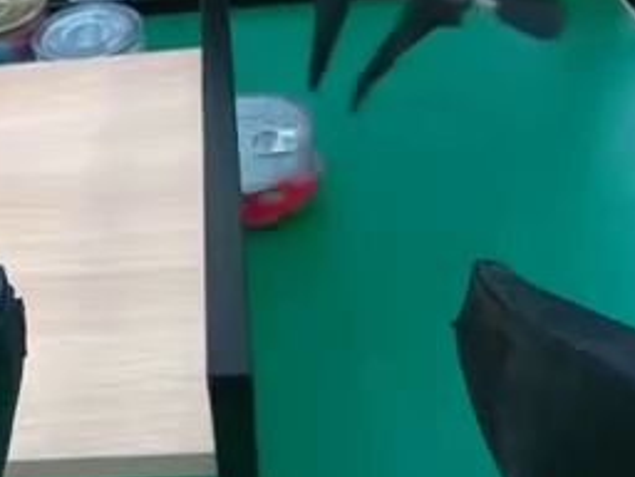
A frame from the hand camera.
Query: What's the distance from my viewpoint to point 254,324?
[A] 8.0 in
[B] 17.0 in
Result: [B]
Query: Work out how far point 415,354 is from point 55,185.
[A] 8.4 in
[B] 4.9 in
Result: [A]
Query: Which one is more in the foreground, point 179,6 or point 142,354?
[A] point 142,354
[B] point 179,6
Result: [A]
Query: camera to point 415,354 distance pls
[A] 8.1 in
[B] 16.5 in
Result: [B]
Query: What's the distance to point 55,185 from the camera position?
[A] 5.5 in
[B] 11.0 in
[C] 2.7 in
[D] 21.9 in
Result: [B]
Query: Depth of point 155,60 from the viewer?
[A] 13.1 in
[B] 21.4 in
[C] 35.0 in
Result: [A]
